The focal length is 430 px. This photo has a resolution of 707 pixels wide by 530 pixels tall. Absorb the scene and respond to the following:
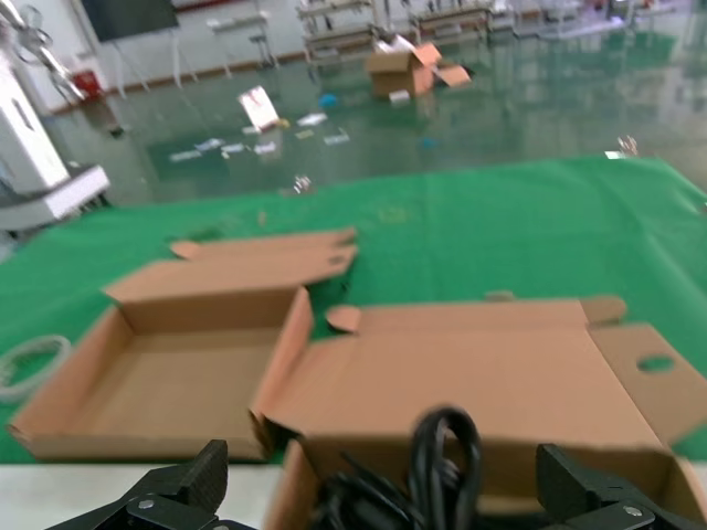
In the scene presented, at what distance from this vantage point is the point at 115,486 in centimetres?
36.9

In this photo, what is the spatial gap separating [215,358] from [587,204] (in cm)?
55.0

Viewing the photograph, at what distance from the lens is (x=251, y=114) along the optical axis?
389.6 centimetres

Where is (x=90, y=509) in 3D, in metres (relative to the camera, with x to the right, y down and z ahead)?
(-0.220, 0.201, 0.355)

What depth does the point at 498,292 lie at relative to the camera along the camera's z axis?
0.502m

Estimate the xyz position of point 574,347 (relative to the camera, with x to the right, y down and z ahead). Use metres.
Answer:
(0.196, 0.071, 0.385)

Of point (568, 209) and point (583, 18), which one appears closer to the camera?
point (568, 209)

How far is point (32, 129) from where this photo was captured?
8.767 feet

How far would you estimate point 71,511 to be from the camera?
14.01 inches

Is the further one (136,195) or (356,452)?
(136,195)

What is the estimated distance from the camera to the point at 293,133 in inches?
155.18

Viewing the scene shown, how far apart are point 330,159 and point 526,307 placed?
9.517 ft

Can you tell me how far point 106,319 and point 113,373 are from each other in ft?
0.211

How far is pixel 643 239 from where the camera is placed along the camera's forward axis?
0.533 m

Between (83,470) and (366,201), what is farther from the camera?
(366,201)

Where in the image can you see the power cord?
[444,451]

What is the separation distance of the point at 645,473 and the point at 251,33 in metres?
7.767

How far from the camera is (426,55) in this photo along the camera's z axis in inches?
159.66
